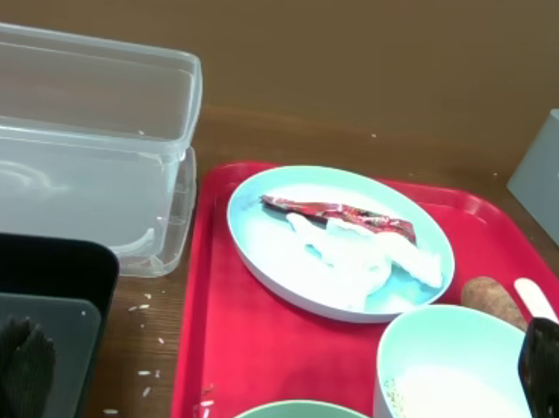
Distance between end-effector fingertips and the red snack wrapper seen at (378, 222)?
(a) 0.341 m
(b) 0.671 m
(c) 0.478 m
a
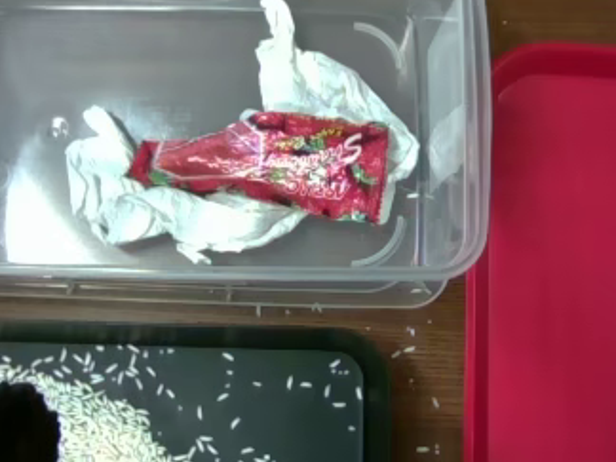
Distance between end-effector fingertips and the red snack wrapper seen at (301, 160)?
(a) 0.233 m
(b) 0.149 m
a
